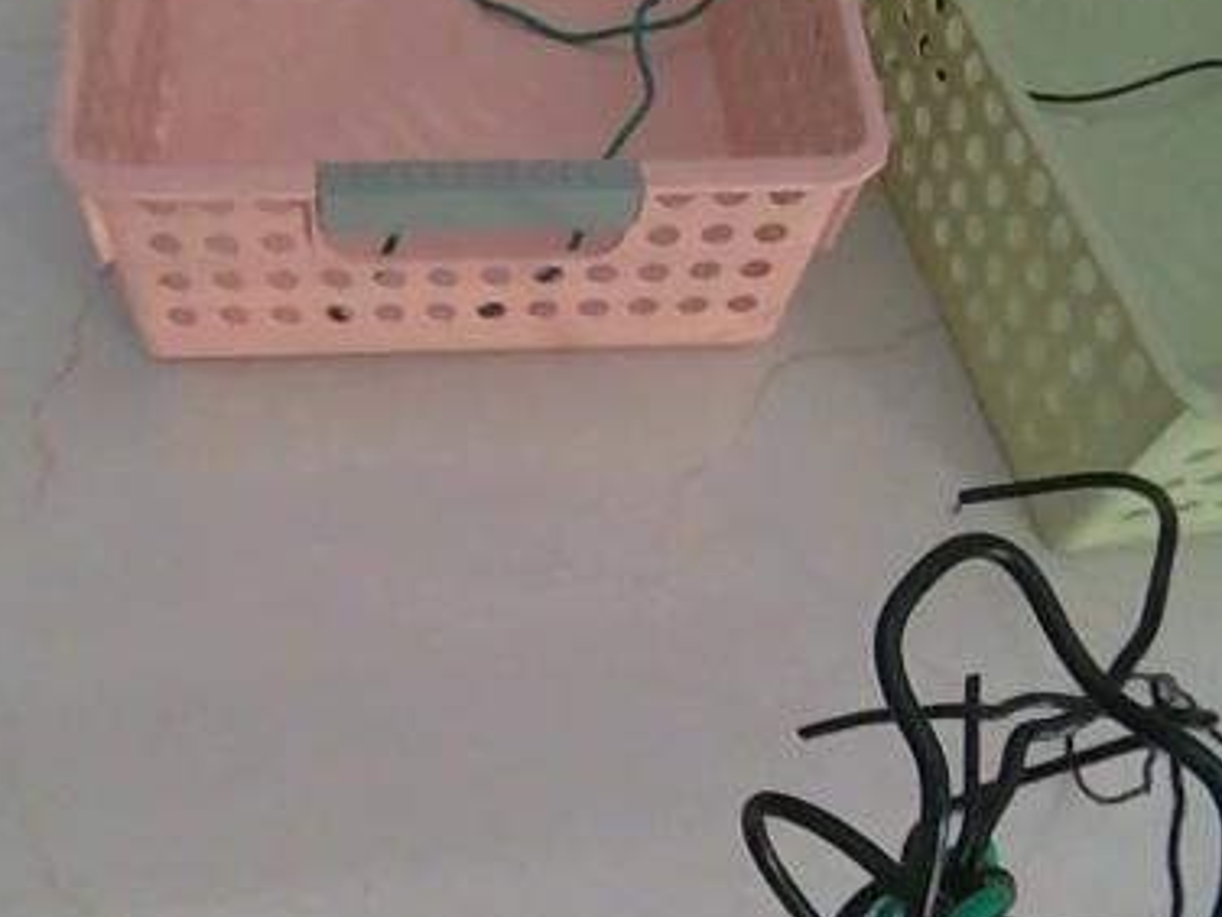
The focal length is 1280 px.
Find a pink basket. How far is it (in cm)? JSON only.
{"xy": [281, 40], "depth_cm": 43.9}
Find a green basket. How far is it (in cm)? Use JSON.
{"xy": [1161, 261], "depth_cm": 40.7}
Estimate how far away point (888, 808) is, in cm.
32.8
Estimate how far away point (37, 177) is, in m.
0.415
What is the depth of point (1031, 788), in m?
0.331
